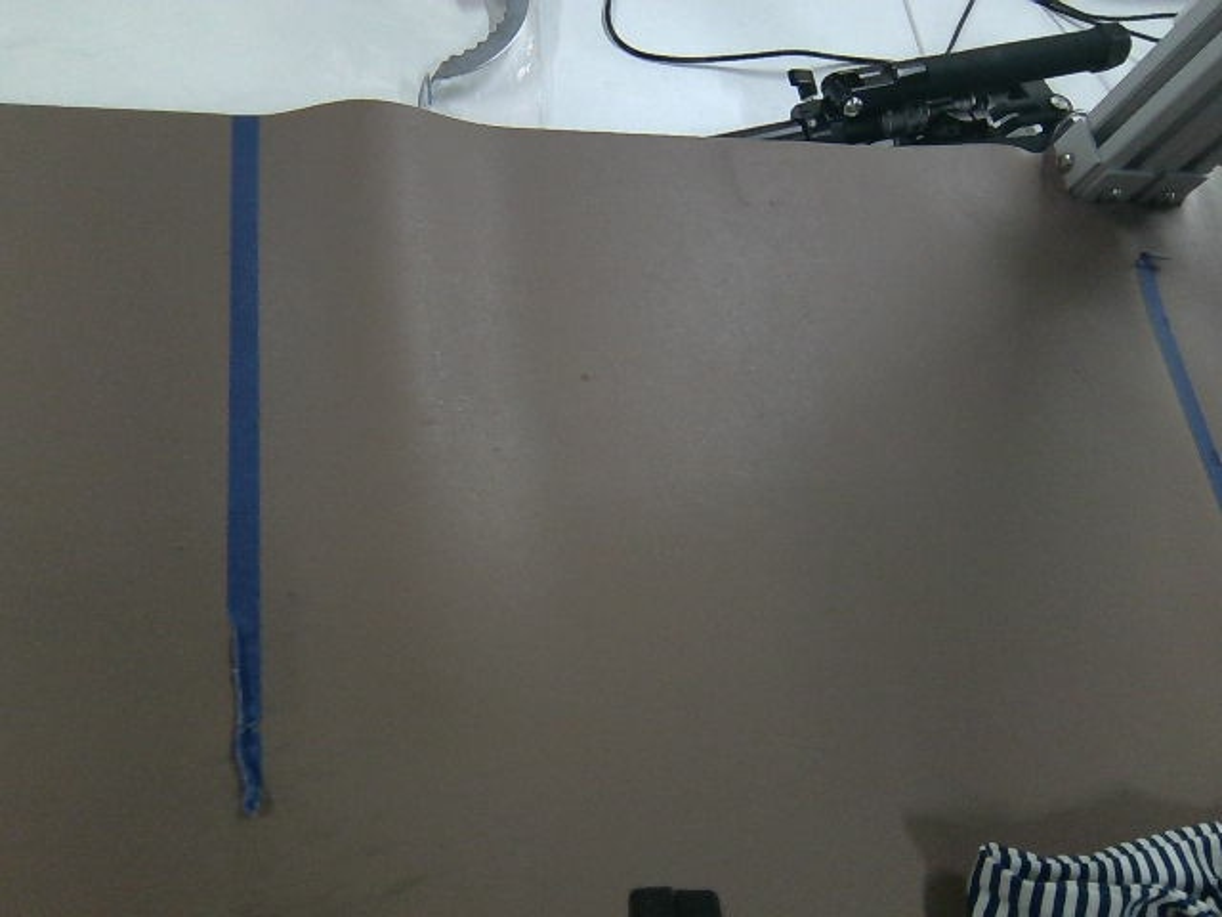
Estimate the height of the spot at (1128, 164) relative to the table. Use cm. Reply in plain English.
Its height is 3.0 cm.

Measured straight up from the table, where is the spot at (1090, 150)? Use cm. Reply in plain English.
It's 2.7 cm up.

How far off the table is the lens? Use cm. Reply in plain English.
It's 29.9 cm up.

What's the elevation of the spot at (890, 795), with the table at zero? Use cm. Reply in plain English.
It's 0.0 cm up.

